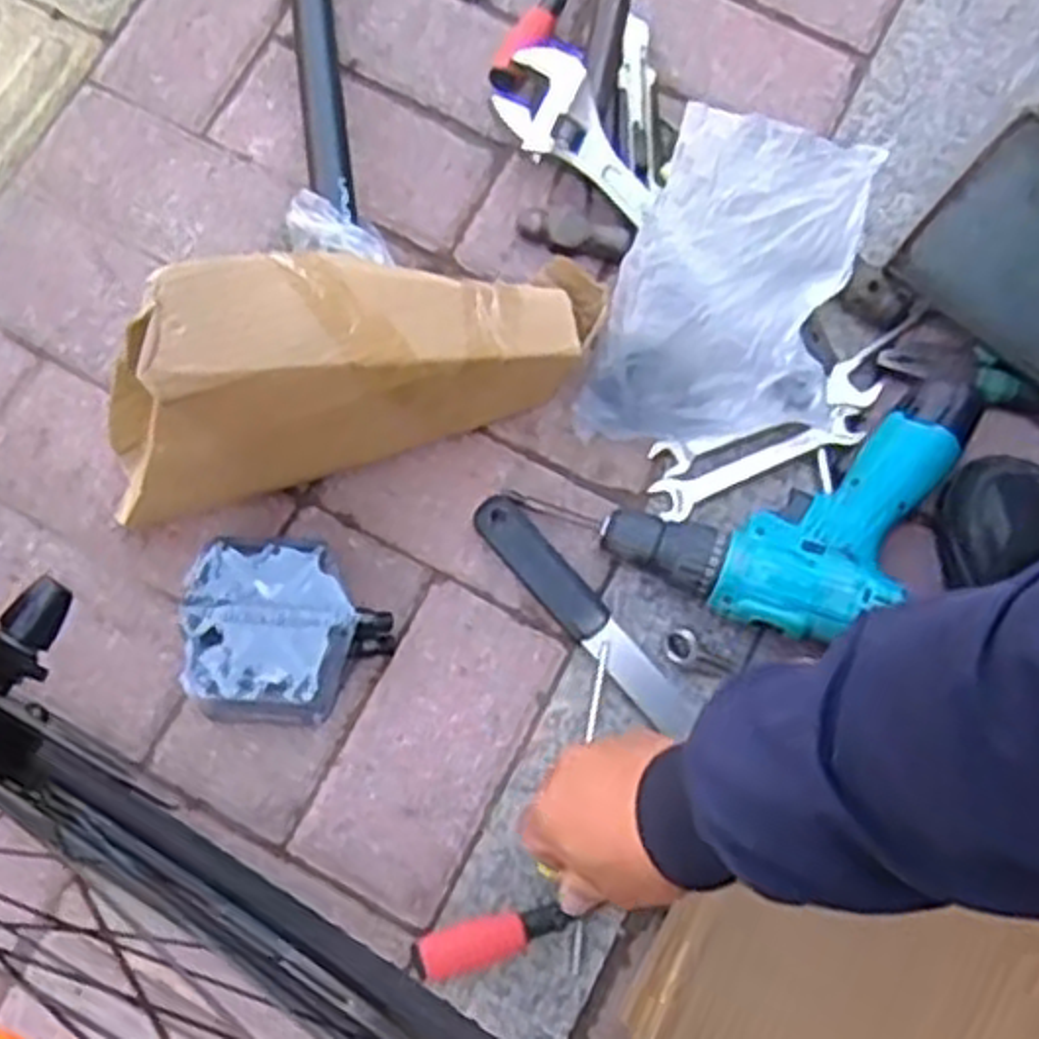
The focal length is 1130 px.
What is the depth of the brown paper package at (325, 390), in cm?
67.1
